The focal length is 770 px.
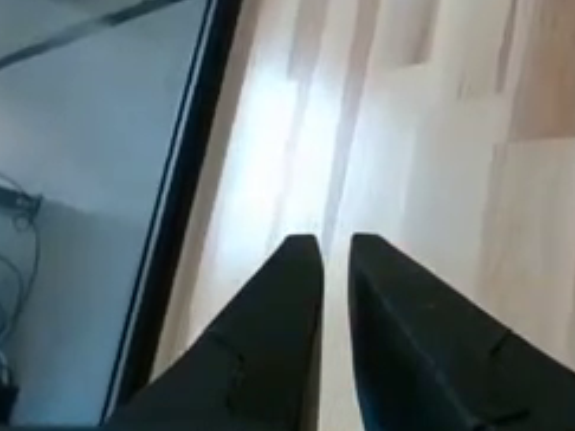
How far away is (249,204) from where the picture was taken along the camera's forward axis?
45.9 centimetres

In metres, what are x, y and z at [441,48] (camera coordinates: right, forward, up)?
(0.074, 0.367, 0.081)

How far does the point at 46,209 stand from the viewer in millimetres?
3094

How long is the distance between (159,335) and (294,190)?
142mm

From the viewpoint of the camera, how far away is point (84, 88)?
310.8 centimetres

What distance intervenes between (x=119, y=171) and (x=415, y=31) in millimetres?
2363

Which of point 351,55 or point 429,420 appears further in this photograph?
point 351,55

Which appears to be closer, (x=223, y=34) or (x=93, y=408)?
(x=223, y=34)

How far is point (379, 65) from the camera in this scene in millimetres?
400

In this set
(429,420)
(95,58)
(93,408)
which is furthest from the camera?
(95,58)

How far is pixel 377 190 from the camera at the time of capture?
378 millimetres

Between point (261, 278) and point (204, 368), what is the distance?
0.023 m

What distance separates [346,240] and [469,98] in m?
0.093

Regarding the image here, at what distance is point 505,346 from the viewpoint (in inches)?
2.90

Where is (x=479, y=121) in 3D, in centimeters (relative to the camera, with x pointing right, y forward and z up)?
(8.5, 33.9, 4.2)

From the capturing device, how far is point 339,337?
37.3 centimetres

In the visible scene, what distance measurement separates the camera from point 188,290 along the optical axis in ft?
1.594

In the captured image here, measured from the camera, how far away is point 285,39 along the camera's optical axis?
47.5 cm

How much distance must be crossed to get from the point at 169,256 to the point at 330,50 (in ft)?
0.566

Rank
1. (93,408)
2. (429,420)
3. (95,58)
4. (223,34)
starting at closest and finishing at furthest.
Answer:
(429,420) < (223,34) < (93,408) < (95,58)

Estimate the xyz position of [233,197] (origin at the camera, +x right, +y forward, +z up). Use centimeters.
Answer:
(-3.4, 47.4, 1.2)

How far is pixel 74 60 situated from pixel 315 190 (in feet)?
10.156
